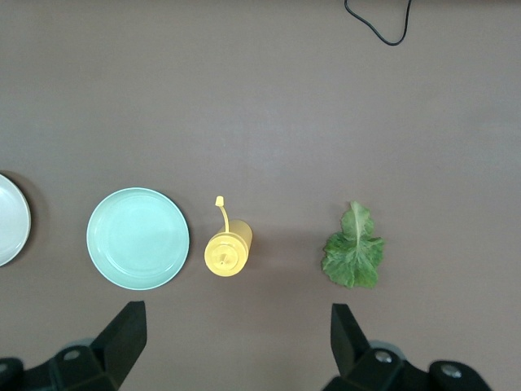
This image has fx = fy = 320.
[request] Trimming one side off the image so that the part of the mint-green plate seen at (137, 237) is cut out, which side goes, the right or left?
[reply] Left
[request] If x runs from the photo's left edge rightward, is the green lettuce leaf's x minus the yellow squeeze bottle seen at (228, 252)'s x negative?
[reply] No
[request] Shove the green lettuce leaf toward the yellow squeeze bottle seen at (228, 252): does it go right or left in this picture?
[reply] Left
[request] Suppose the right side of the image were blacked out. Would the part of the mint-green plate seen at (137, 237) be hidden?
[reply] No
